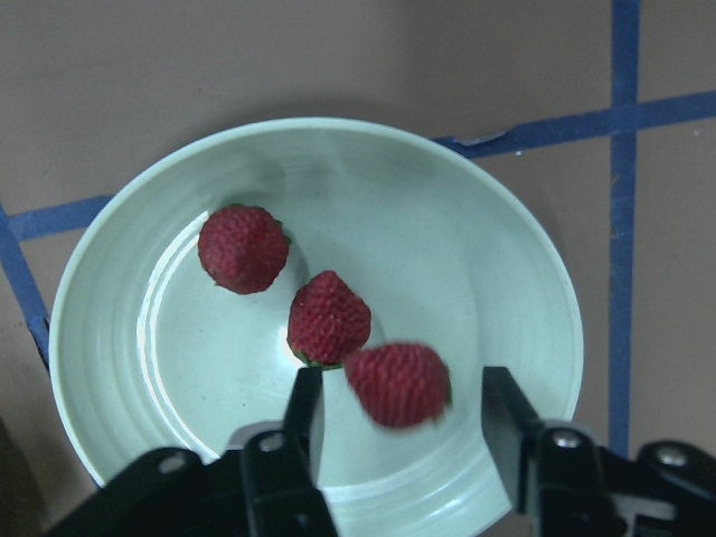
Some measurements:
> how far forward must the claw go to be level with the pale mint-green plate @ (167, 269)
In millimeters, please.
Around 39 millimeters
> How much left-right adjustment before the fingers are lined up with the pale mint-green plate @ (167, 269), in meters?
Left by 0.086 meters
